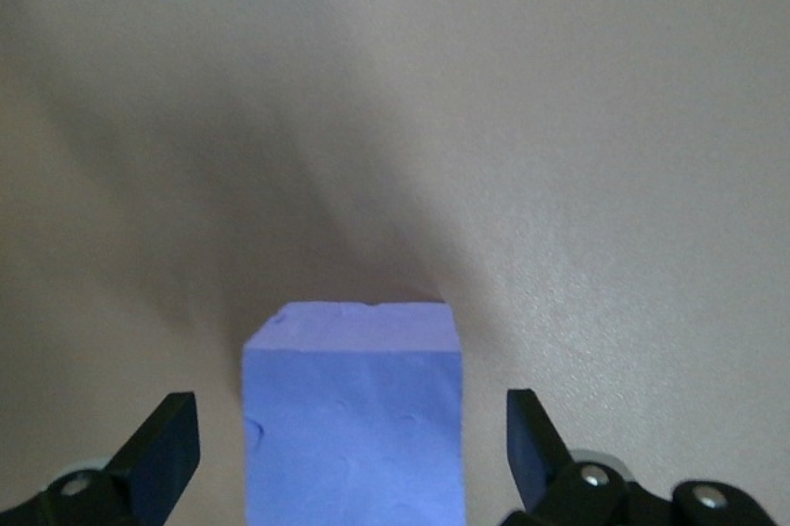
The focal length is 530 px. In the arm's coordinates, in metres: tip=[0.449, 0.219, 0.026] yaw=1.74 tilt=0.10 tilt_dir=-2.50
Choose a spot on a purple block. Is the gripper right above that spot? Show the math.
Purple block: at (354, 422)
Where the gripper would land: (353, 397)
Error right in the image ≈ 0.002 m
Error up in the image ≈ 0.002 m
Image right, in the arm's axes = (cos(yaw), sin(yaw)) = (cos(1.74), sin(1.74)) = (-0.168, 0.986)
Image up, in the arm's axes = (-sin(yaw), cos(yaw)) = (-0.986, -0.168)
Move = error right × image right + error up × image up = 0.002 × (-0.168, 0.986) + 0.002 × (-0.986, -0.168) = (-0.002, 0.002) m
New position = tip + move = (0.449, 0.219) + (-0.002, 0.002) = (0.447, 0.221) m
Distance to move = √((-0.002)² + 0.002²) = 0.003 m
Lined up (within 0.02 m)? 0.003 < 0.02, so yes
